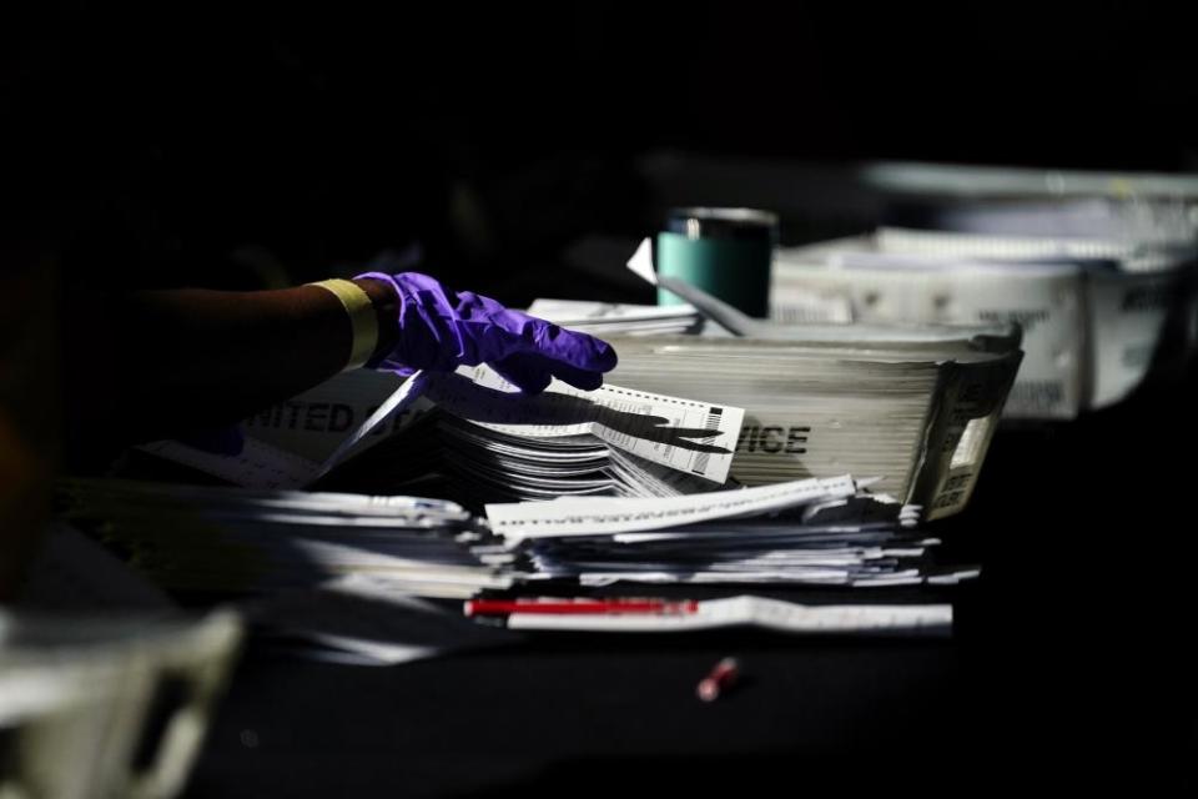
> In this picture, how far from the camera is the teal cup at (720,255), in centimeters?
~183 centimeters
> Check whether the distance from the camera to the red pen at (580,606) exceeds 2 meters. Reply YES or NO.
NO
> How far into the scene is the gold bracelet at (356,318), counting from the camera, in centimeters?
~131 centimeters
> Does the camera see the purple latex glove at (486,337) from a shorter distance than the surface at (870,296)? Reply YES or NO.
YES
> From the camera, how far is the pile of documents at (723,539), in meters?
~1.21 meters
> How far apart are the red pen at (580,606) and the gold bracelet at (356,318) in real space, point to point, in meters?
~0.28 meters
